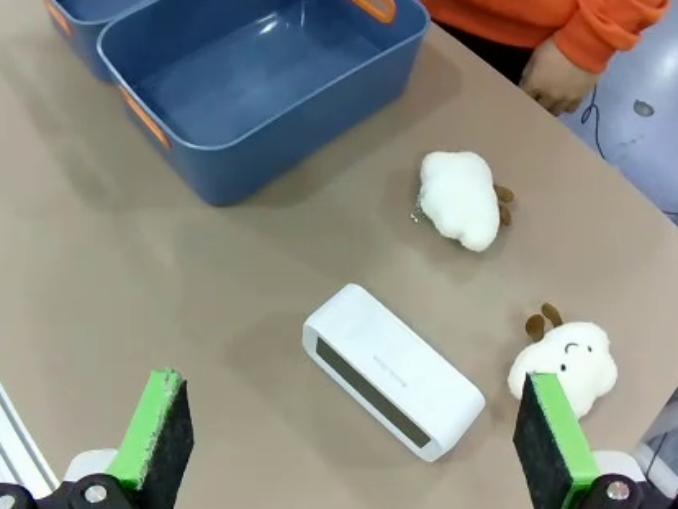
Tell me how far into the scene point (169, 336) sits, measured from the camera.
Point (169, 336) sits about 468 mm away.
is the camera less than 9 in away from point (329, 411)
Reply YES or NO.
NO
